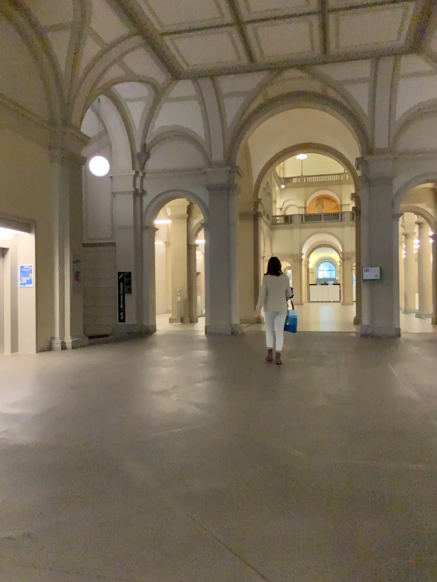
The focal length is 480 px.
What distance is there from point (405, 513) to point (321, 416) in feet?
6.08

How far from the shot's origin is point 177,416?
4.43 metres

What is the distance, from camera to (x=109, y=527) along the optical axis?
2.39 meters

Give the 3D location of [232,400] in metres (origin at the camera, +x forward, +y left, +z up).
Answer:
(4.97, -0.13, -1.14)

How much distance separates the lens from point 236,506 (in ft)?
8.53

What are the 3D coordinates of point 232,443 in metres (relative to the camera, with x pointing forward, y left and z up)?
(3.66, -0.10, -1.17)

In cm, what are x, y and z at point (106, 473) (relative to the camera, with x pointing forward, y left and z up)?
(310, 72, -118)

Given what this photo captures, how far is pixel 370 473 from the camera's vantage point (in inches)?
120

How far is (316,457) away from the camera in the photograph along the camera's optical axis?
11.0 feet

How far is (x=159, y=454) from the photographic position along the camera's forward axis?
3430 millimetres

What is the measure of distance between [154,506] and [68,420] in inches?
77.8

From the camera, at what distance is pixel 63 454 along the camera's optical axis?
346cm

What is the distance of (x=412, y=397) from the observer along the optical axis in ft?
16.2

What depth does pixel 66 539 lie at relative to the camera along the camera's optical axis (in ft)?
7.53
